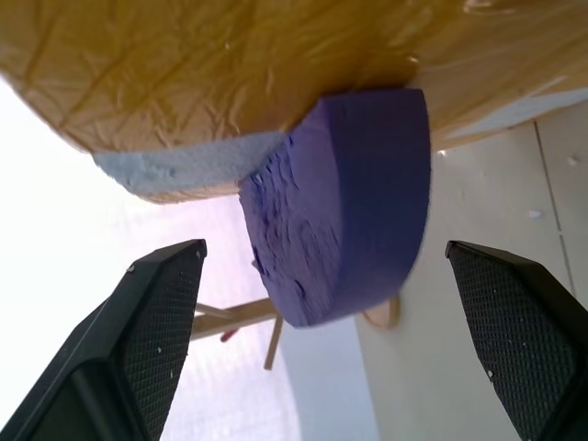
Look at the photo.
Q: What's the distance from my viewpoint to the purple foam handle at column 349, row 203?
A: 6.6 centimetres.
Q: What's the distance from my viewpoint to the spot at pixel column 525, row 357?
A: 7.2 centimetres.
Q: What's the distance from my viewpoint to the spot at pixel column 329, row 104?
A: 6.5 centimetres.
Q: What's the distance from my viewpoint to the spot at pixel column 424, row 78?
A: 6.9 centimetres.
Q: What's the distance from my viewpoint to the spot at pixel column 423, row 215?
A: 7.3 centimetres.
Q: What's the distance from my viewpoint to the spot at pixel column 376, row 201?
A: 6.6 centimetres.
